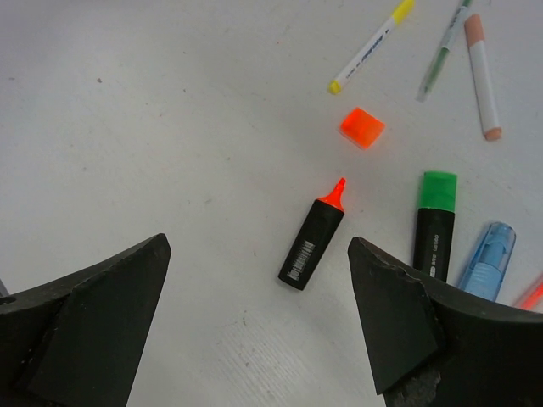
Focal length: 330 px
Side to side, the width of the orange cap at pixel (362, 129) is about 32 millimeters.
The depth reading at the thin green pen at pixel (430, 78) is 301 millimeters.
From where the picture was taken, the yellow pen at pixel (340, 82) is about 311 millimeters away.
